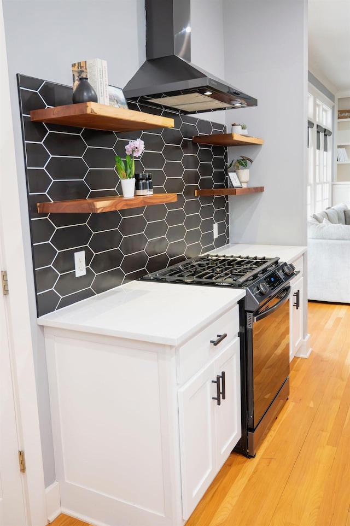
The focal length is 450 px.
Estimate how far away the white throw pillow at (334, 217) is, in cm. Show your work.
Edges: (326, 215), (344, 215)
True span ≈ 23.7 cm
Span in pixels = 344 − 326 = 18 px
Depth = focal length × true span / span in pixels = 450 × 23.7 / 18 = 592.5 cm
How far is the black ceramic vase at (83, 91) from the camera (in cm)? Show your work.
Edges: (82, 76), (82, 103)
True span ≈ 10.0 cm
Span in pixels = 103 − 76 = 27 px
Depth = focal length × true span / span in pixels = 450 × 10.0 / 27 = 166.7 cm
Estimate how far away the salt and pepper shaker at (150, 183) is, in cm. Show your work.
Edges: (148, 173), (150, 194)
True span ≈ 10.2 cm
Span in pixels = √((150 − 148)² + (194 − 173)²) = 21 px
Depth = focal length × true span / span in pixels = 450 × 10.2 / 21 = 218.6 cm
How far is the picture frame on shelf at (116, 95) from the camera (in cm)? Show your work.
Edges: (118, 87), (118, 107)
True span ≈ 9.7 cm
Span in pixels = 107 − 87 = 20 px
Depth = focal length × true span / span in pixels = 450 × 9.7 / 20 = 218.2 cm
